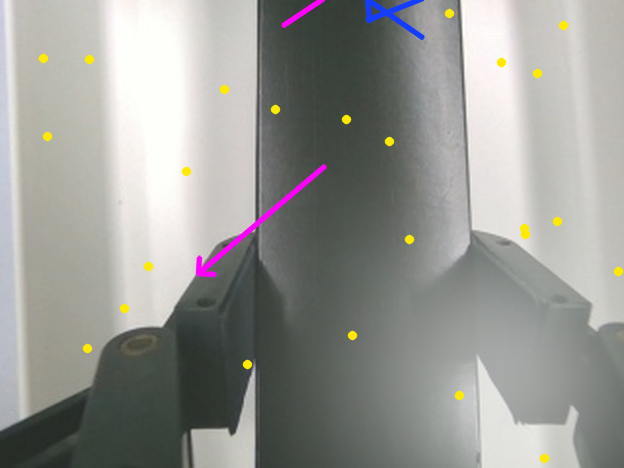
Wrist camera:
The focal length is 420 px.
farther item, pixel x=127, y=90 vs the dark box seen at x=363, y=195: pixel x=127, y=90
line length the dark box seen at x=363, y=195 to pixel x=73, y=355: 11.2 centimetres
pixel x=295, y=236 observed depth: 9.1 centimetres
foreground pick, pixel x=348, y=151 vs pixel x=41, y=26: pixel x=348, y=151
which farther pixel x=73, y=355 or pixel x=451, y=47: pixel x=73, y=355
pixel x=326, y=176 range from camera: 9.3 centimetres
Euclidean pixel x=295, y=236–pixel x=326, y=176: 1.5 centimetres
